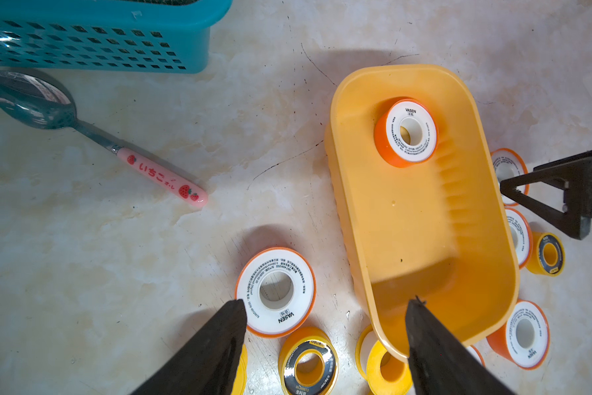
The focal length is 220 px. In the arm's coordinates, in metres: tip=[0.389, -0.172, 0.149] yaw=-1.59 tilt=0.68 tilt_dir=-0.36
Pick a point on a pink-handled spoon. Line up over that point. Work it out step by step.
Pink-handled spoon: pixel (104, 142)
Where the gripper would land: (287, 271)
Offset right in the picture: about -0.156 m
Offset up in the picture: about 0.103 m
Picture right, in the arm's axes = (cos(yaw), sin(yaw)) = (cos(-1.59), sin(-1.59)) = (-0.019, -1.000)
Picture up, in the arm's axes = (-sin(yaw), cos(yaw)) = (1.000, -0.019)
Move = offset right * picture right + offset up * picture up = -0.156 * (-0.019, -1.000) + 0.103 * (1.000, -0.019) = (0.106, 0.154) m
Goal = tip + move = (0.389, -0.172) + (0.106, 0.154) = (0.495, -0.018) m
Distance to move = sqrt(0.106^2 + 0.154^2) = 0.187 m
Lined up already (within 0.02 m)? 0.187 >= 0.02, so no
